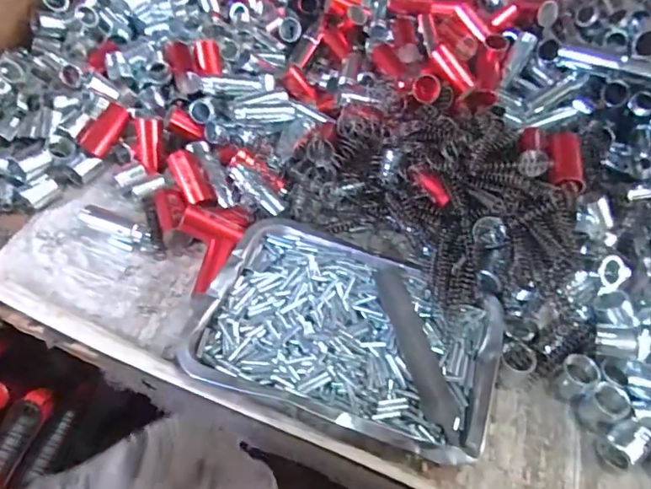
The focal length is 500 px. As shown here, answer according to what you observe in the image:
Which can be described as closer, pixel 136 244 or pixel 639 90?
pixel 136 244

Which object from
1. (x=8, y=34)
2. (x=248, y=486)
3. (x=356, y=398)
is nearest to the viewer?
(x=248, y=486)

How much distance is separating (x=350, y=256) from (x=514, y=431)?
210 mm

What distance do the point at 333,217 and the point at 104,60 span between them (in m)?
0.343

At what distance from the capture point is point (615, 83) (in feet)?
1.905

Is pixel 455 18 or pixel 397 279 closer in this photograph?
pixel 397 279

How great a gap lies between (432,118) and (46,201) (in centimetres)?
42.9

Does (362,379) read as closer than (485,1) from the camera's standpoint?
Yes

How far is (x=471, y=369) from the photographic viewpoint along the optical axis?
42.7cm

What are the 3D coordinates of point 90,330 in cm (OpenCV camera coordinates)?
(-21.2, 7.8, 45.2)

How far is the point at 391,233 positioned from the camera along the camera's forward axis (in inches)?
21.82

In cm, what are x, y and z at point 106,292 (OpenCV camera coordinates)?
(-21.2, 4.6, 48.7)

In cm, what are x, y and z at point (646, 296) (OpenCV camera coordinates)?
(30.4, 4.9, 47.5)

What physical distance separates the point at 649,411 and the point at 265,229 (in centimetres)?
37.2

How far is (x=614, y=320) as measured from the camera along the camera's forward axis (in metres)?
0.442

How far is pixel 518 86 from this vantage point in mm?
644

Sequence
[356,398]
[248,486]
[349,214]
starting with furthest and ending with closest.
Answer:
[349,214]
[356,398]
[248,486]

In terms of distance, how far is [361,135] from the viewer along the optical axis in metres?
0.544

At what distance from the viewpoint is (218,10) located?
0.707 meters

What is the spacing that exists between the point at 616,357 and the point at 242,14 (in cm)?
62.5

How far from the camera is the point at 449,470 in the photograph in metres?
0.392

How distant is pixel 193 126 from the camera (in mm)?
593
